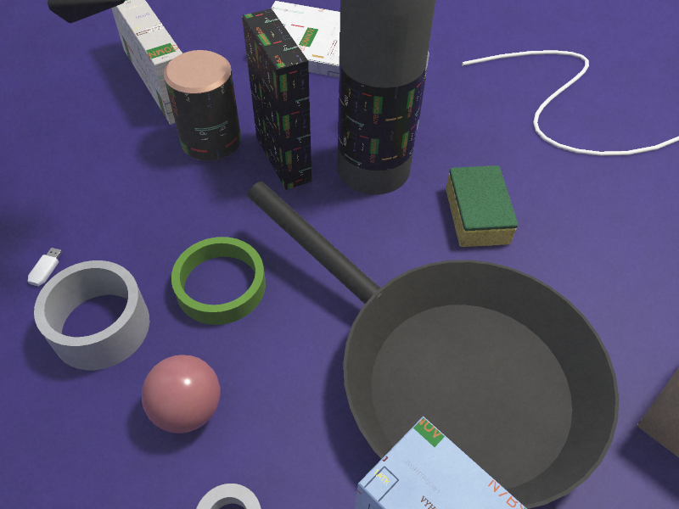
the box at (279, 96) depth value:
631 millimeters
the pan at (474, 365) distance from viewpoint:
608 millimeters
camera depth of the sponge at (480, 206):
686 millimeters
